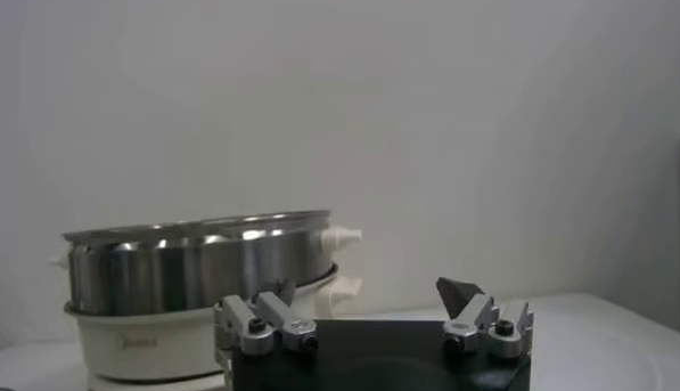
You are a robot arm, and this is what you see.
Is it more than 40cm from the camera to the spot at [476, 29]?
Yes.

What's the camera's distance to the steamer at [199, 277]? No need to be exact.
32cm.

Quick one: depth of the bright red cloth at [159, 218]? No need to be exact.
I can't see the bright red cloth here.

